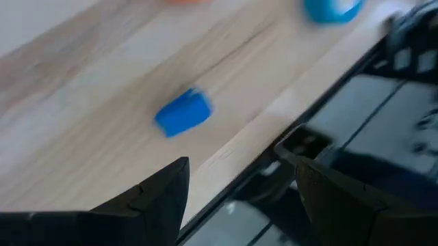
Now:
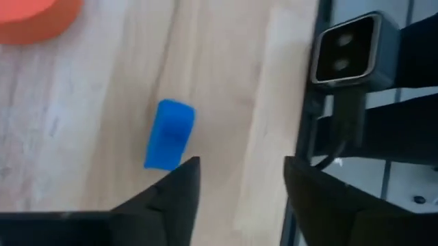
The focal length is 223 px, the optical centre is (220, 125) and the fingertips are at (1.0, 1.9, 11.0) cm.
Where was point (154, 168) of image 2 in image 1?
[160, 126]
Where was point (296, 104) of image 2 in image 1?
[256, 152]
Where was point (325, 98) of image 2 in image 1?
[274, 161]
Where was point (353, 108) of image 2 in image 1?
[286, 178]
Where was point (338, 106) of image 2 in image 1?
[278, 171]
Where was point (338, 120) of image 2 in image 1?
[271, 179]
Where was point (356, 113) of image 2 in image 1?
[285, 181]
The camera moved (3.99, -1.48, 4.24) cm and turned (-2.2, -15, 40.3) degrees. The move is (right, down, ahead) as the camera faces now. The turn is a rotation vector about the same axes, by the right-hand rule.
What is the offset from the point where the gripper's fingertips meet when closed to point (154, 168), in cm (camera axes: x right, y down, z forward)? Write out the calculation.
Match in image 1: (160, 126)
Lens distortion: small
With the camera's turn undone = (160, 126) rotated by (2.2, 15, -40.3) degrees = (227, 136)
Parallax in x = 227 - 154 = 73 px
Pixels from centre = 227 - 220 = 7 px
Depth = (focal length * move right - pixels from centre * move ahead) / parallax = (223 * 3.99 - 7 * 4.24) / 73 = (889.77 - 29.68) / 73 = 860.09 / 73 = 11.8 cm
Right of the camera = (x - centre x) * depth / focal length = (154 - 220) * 11.8 / 223 = -3.5 cm
Down from the camera = (y - centre y) * depth / focal length = (168 - 125) * 11.8 / 223 = 2.3 cm
From the fingertips = (right, down, depth) - fingertips = (-3.5, 2.3, 11.8) - (1.0, 1.9, 11.0) = (-4.5, 0.4, 0.8) cm
Between the fingers? maybe
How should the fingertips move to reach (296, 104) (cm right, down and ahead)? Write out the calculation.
Match in image 1: (256, 152)
Lens distortion: small
With the camera's turn undone = (256, 152) rotated by (2.2, 15, -40.3) degrees = (322, 93)
Parallax in x = 322 - 296 = 26 px
Pixels from centre = 322 - 220 = 102 px
Depth = (focal length * move right - pixels from centre * move ahead) / parallax = (223 * 3.99 - 102 * 4.24) / 26 = (889.77 - 432.48) / 26 = 457.29 / 26 = 17.6 cm
Right of the camera = (x - centre x) * depth / focal length = (296 - 220) * 17.6 / 223 = 6.0 cm
Down from the camera = (y - centre y) * depth / focal length = (104 - 125) * 17.6 / 223 = -1.7 cm
From the fingertips = (right, down, depth) - fingertips = (6.0, -1.7, 17.6) - (1.0, 1.9, 11.0) = (5.0, -3.6, 6.6) cm
Between the fingers? no
